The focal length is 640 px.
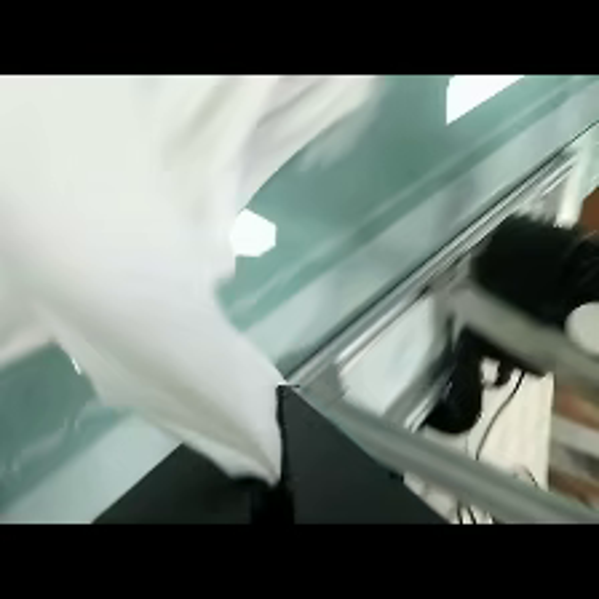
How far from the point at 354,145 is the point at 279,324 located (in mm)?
133

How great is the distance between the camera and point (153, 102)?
0.997 ft

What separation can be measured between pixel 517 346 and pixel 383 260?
0.462ft

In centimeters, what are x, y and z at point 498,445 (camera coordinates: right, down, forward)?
(28.5, 17.6, 83.4)

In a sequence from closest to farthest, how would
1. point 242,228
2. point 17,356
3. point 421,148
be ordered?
point 17,356 → point 242,228 → point 421,148

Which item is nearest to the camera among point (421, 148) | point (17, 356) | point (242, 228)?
point (17, 356)

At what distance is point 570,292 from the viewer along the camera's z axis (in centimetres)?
53.2

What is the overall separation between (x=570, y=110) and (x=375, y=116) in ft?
1.308

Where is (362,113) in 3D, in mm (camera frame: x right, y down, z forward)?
(56, -132, 432)

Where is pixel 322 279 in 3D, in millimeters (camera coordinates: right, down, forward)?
(31, -22, 461)

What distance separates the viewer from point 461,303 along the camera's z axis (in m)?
0.591

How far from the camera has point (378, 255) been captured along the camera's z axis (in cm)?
50.8

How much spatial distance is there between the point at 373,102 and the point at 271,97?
0.099 m

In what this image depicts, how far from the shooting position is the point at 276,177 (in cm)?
39.2

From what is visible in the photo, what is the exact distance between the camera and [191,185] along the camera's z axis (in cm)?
33.8

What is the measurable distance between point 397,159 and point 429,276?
12.0 cm

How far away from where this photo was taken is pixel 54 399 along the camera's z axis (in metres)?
0.324

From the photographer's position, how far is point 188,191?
0.338 m

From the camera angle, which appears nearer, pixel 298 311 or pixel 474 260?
pixel 298 311

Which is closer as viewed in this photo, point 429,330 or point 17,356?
point 17,356

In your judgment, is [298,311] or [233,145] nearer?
[233,145]

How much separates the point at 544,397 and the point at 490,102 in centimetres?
51.2

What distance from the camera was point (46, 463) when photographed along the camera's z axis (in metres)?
0.333
